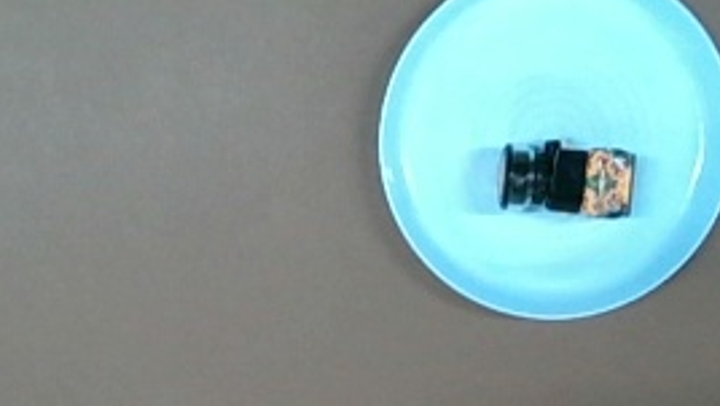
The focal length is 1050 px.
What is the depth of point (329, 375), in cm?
59.3
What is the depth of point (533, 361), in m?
0.586
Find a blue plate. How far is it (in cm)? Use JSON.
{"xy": [573, 49], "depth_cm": 54.9}
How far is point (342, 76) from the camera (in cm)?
56.1
